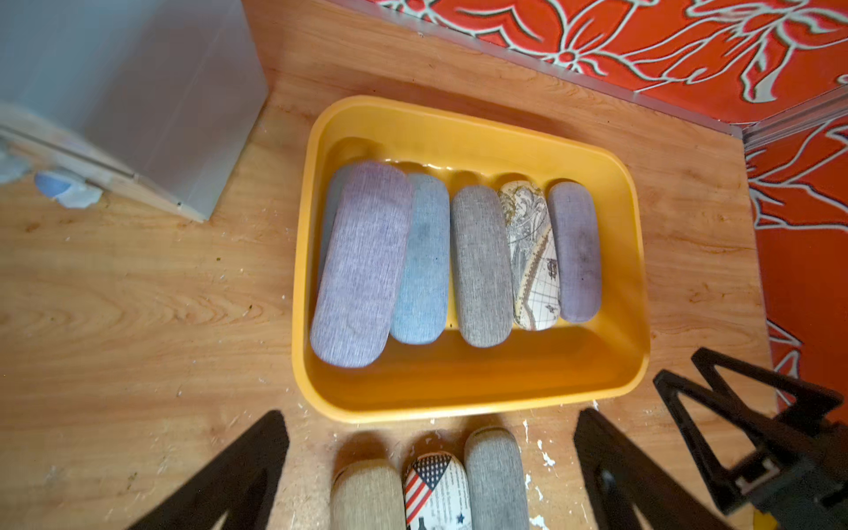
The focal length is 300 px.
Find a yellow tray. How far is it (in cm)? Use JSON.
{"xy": [569, 363], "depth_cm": 34.8}
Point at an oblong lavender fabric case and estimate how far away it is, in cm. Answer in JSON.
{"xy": [366, 252], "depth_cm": 24.3}
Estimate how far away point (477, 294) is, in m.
0.302
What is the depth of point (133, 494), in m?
0.229
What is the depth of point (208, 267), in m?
0.264
